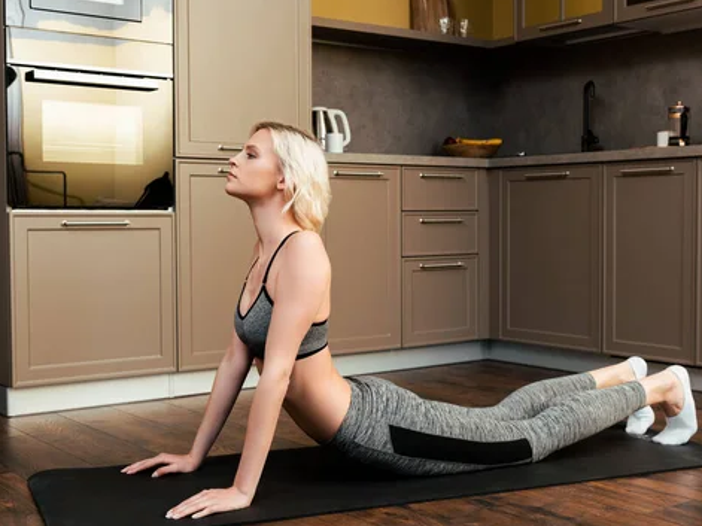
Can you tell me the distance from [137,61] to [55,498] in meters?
1.97

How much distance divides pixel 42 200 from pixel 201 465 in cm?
142

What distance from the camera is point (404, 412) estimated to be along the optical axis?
8.46 feet

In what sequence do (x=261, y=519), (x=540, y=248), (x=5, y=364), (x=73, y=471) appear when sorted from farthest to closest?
(x=540, y=248)
(x=5, y=364)
(x=73, y=471)
(x=261, y=519)

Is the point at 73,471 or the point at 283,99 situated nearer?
the point at 73,471

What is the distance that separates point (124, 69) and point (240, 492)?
6.81 ft

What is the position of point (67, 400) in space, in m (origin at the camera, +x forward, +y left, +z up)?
(3.99, 1.02, -0.49)

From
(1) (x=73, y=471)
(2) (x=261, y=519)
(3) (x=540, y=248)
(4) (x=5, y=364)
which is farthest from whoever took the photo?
(3) (x=540, y=248)

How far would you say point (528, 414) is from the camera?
2.89 meters

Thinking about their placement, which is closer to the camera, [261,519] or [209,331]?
[261,519]

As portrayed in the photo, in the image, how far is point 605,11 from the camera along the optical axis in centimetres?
469

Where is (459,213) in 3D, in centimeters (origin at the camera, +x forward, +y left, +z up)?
(505, -50, 23)

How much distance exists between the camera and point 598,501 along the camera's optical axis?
2.54m

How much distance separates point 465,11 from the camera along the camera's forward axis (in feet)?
18.5

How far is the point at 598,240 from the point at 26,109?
2.32 m

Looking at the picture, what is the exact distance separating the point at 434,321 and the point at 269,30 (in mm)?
1509

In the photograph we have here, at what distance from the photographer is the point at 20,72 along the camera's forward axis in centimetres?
379

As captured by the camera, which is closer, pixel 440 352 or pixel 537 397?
pixel 537 397

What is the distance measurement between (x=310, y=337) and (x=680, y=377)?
3.75 ft

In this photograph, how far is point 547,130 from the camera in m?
5.48

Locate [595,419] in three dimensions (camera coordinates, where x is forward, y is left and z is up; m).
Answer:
(2.81, -0.63, -0.40)

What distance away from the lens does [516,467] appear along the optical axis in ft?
9.25

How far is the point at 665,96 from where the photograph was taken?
4899mm
